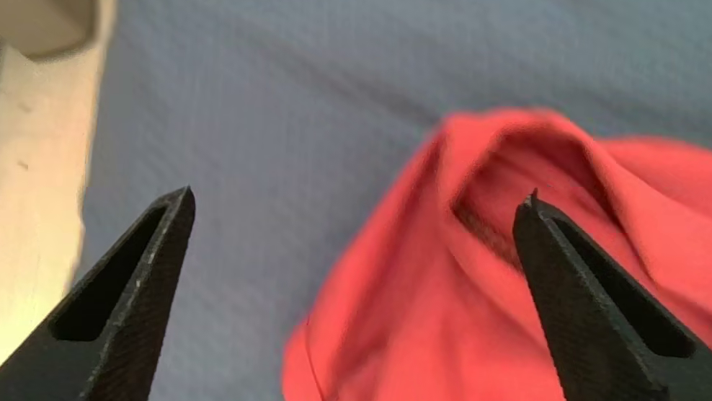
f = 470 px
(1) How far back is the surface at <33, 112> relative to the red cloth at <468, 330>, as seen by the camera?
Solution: 717mm
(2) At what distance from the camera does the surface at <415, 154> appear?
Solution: 209mm
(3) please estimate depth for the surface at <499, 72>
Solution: 218mm
